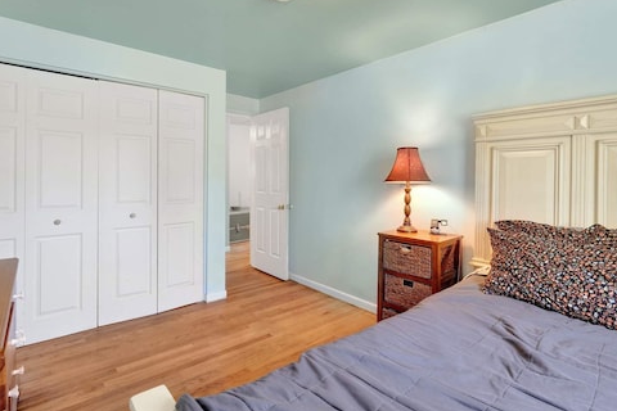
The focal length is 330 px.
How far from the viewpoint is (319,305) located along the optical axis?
327cm

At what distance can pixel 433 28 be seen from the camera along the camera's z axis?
2.26 metres

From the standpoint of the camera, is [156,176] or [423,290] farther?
[156,176]

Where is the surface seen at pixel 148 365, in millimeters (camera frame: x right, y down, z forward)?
(-1052, 1035, 2196)

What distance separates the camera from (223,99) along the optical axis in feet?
10.4

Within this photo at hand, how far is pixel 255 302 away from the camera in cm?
329

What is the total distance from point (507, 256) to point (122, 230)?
2.76m

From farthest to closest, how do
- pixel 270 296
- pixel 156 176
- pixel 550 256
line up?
1. pixel 270 296
2. pixel 156 176
3. pixel 550 256

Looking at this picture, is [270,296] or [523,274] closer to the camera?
[523,274]

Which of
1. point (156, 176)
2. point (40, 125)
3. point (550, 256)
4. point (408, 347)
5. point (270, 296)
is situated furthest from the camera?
point (270, 296)

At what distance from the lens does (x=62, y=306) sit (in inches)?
98.5

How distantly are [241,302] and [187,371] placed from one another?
45.2 inches

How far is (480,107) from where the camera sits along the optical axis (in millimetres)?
2305

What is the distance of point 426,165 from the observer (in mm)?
2646

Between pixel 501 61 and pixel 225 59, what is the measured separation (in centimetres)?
219

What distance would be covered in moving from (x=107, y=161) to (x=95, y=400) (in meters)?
1.68

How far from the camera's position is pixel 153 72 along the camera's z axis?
2708mm

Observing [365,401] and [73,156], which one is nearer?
[365,401]

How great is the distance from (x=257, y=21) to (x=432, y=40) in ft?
4.43

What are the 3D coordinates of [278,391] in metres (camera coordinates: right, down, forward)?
(-0.08, 0.49, 0.91)

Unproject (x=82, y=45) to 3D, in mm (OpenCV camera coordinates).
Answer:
(-1742, -1239, 2352)

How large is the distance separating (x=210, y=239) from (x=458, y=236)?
87.0 inches

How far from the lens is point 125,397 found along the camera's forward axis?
6.20 feet
